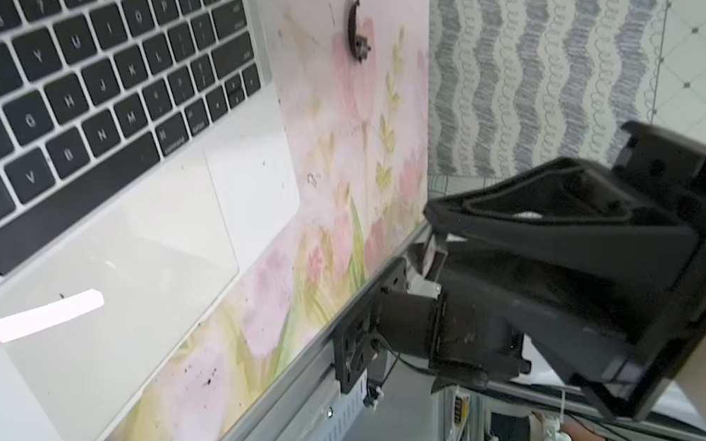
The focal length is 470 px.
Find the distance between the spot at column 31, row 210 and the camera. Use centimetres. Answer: 17 centimetres.
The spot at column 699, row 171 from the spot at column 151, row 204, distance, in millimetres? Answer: 223 millimetres.
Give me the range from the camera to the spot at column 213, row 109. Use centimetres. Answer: 26 centimetres.
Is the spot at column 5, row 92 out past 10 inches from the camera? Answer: No.
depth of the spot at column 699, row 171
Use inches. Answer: 8 inches.
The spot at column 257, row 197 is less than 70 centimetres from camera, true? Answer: Yes.
